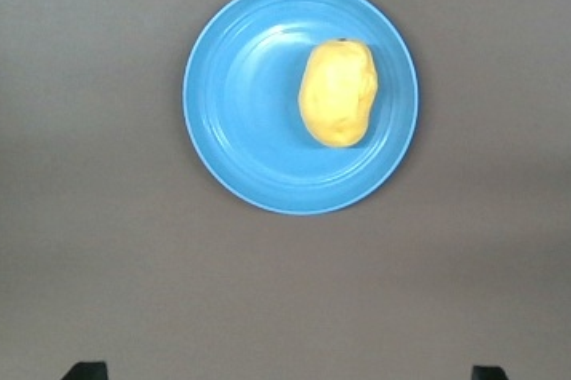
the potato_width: 61 mm
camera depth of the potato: 491 mm
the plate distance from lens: 539 mm
